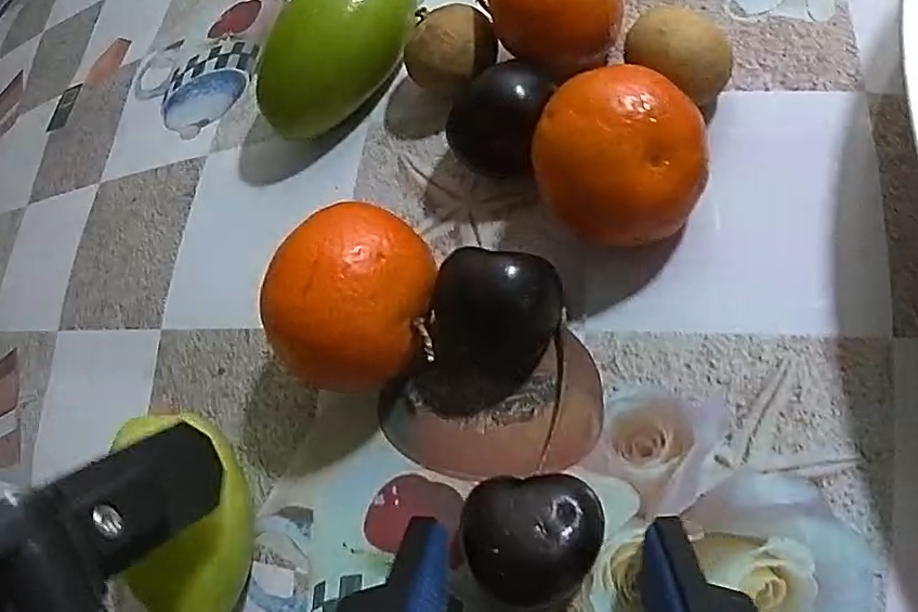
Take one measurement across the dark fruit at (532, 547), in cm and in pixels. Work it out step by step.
Physical size: about 2.5 cm
Opposite edges: (528, 478), (536, 609)
Size in the image = sqrt((536 - 528)^2 + (609 - 478)^2) = 131 px
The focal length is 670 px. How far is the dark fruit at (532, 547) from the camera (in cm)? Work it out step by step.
Distance from the camera = focal length * physical size / size in the image = 670 * 2.5 / 131 = 12.8 cm
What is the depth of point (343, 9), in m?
0.150
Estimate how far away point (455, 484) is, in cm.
14.2
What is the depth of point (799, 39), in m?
0.143
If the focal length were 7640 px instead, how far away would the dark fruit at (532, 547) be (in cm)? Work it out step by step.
Distance from the camera = focal length * physical size / size in the image = 7640 * 2.5 / 131 = 145.8 cm
